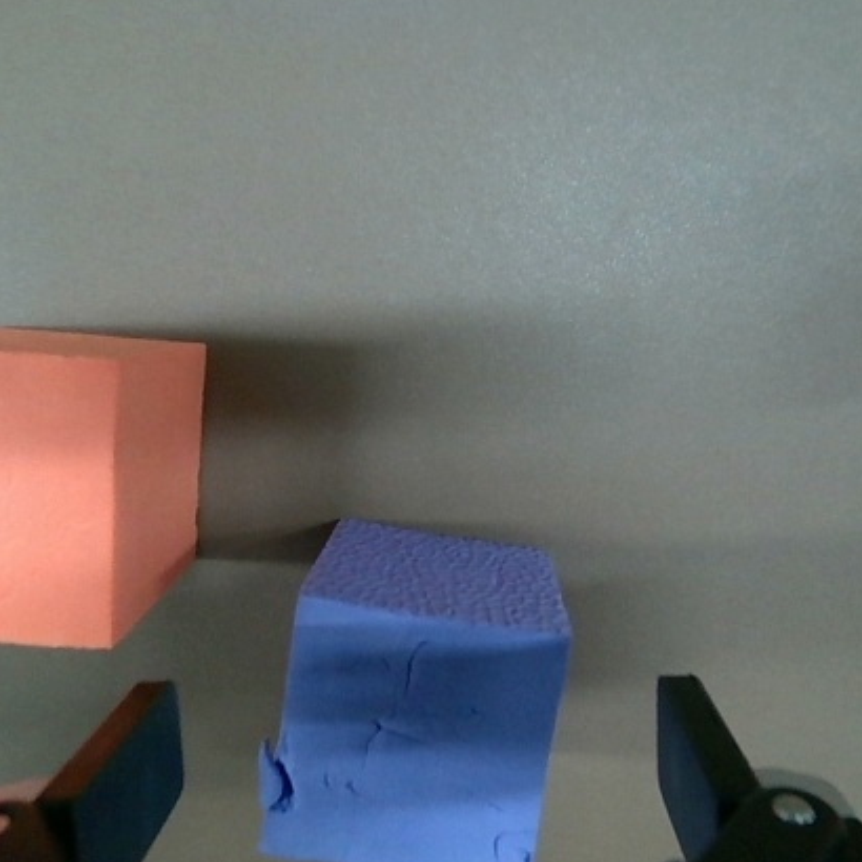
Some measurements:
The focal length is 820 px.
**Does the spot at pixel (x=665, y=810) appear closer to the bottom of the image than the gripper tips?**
Yes

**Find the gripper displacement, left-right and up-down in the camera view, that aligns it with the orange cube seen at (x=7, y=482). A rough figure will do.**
Left by 8 centimetres, then up by 4 centimetres

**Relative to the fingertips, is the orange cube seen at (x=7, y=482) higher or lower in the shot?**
Higher

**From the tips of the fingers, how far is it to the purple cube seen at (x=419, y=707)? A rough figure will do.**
Roughly 1 centimetre

